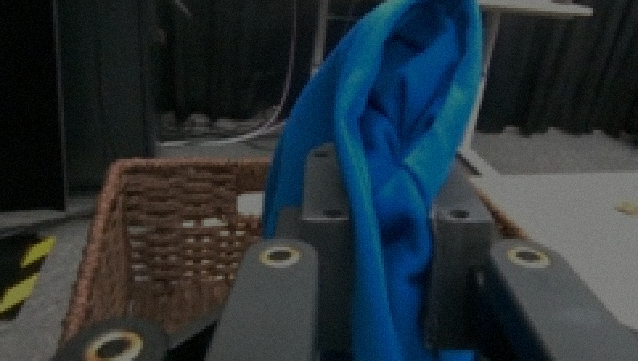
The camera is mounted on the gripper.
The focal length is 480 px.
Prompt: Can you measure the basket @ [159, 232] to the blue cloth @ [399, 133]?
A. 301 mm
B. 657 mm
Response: A. 301 mm

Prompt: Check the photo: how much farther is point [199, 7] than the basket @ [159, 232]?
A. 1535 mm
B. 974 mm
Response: A. 1535 mm

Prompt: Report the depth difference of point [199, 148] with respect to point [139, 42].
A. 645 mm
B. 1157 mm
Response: A. 645 mm

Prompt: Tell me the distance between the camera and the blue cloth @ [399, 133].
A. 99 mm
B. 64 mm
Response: A. 99 mm

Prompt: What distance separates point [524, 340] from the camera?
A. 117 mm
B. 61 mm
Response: B. 61 mm

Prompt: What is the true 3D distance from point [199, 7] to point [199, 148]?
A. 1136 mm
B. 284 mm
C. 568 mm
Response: C. 568 mm

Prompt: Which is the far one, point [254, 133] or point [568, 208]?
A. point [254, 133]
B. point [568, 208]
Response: A. point [254, 133]

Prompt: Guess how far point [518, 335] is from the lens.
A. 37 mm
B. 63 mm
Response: B. 63 mm

